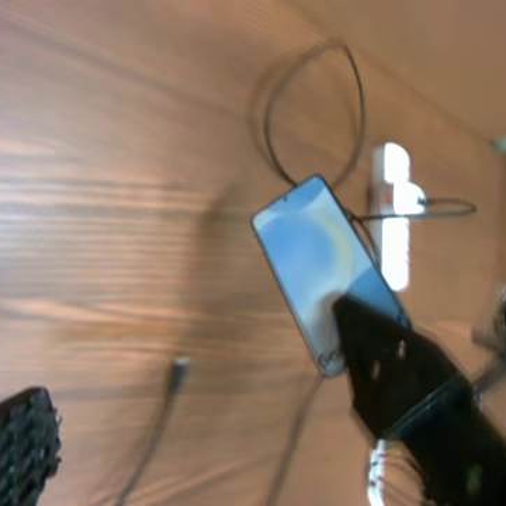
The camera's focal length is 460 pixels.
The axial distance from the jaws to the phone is 24.7cm.
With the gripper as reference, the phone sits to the right.
